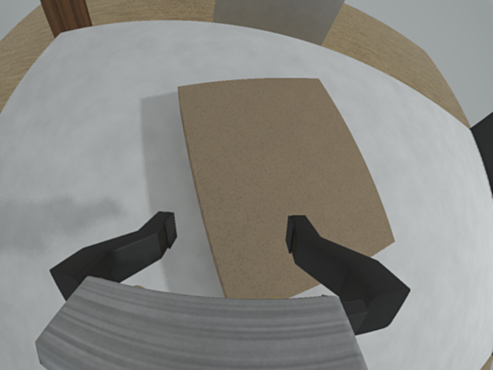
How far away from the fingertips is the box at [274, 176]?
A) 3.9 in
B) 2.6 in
A) 3.9 in

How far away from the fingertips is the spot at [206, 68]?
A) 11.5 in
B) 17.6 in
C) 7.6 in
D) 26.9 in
A) 11.5 in

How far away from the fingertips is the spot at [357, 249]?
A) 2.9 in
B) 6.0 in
B) 6.0 in

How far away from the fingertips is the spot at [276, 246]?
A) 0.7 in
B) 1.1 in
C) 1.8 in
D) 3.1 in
D) 3.1 in

